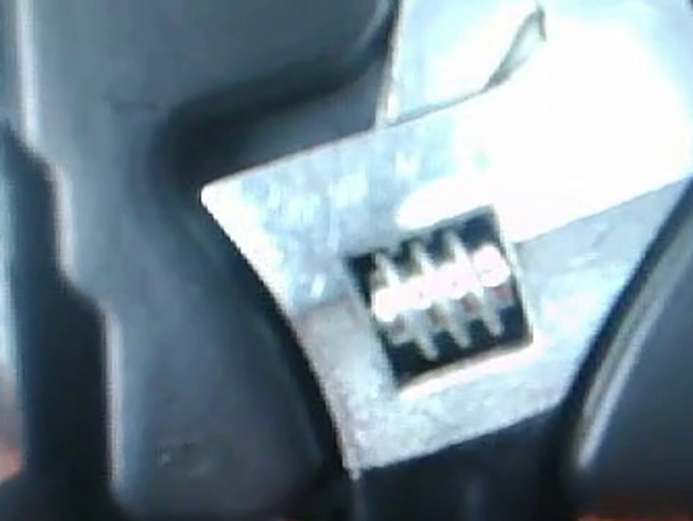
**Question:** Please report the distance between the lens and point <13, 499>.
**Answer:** About 10.3 centimetres

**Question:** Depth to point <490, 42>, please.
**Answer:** About 9.2 centimetres

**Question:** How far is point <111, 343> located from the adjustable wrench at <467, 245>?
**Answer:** About 3.4 centimetres

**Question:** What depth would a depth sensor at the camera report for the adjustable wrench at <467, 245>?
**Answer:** About 9.5 centimetres

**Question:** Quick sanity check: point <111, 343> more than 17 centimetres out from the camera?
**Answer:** No

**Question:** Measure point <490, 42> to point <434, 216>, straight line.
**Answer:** About 1.6 centimetres

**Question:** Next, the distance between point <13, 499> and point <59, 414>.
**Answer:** About 0.9 centimetres

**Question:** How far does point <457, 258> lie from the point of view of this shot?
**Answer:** About 9.5 centimetres

